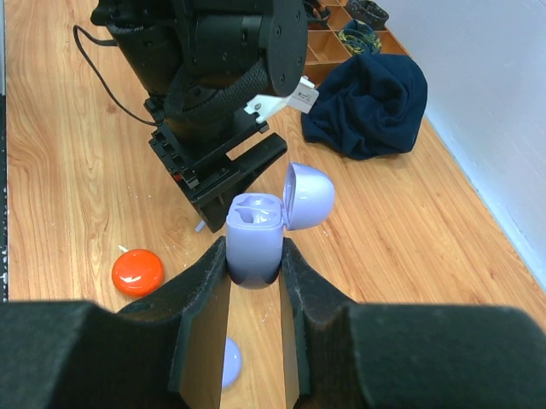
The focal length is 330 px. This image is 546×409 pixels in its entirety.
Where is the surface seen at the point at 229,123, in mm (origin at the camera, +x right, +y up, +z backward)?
(-35, 66, -277)

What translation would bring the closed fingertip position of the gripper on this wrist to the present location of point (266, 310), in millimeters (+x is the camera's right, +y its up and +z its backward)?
(2, -102, -222)

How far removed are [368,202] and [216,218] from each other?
10.68 inches

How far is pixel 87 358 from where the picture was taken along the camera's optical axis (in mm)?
36

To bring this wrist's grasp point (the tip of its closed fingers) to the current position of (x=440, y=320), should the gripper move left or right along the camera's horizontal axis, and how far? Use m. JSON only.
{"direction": "right", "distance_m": 0.024}

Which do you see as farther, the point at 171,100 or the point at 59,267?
the point at 59,267

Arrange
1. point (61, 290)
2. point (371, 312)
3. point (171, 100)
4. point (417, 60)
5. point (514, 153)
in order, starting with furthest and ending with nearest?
point (417, 60) > point (514, 153) > point (61, 290) > point (171, 100) > point (371, 312)

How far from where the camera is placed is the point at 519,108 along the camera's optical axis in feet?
1.840

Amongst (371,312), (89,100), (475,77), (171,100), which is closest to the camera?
(371,312)

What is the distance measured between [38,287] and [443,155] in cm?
66.7

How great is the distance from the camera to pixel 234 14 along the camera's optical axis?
177mm

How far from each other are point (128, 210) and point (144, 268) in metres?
0.084

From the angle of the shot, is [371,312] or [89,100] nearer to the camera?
[371,312]

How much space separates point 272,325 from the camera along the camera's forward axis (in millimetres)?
365

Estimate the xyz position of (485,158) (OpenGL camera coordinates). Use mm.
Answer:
(407, 84, -622)

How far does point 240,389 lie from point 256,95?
27.8 centimetres

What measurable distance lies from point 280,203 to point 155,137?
20.7cm

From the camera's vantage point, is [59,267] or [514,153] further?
[514,153]

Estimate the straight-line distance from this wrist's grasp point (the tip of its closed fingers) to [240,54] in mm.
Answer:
106

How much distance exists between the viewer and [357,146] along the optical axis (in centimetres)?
53.2

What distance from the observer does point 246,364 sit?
0.336 metres

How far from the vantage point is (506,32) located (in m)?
0.563

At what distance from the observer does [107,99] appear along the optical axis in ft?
1.468

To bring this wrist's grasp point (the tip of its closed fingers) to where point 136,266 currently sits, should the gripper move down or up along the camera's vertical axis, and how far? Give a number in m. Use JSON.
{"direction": "down", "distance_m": 0.044}

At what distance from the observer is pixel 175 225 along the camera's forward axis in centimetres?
38.7

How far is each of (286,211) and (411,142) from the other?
478 mm

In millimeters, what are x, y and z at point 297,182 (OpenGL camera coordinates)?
(9, 7, -115)
